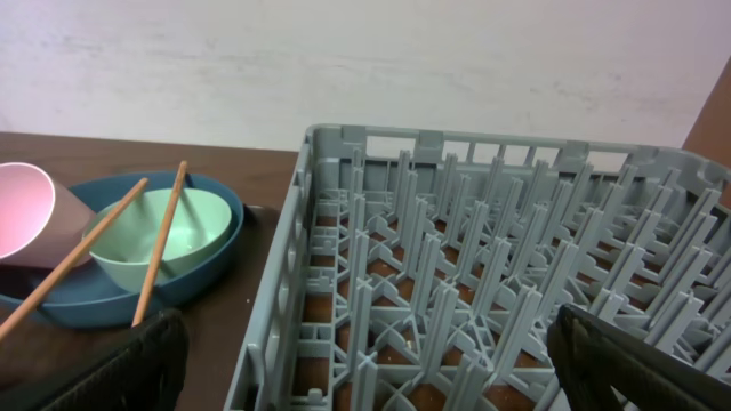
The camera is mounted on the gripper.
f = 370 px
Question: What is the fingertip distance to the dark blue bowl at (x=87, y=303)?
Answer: 9.6 in.

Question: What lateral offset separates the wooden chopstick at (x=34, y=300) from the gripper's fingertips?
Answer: 8.2 in to the left.

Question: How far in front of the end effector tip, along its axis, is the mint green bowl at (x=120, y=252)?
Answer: 8.5 in.

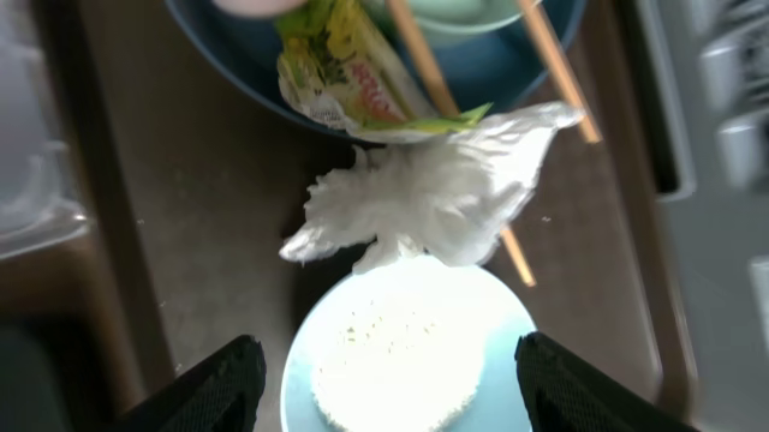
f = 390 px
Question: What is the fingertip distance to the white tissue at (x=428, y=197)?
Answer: 3.0 in.

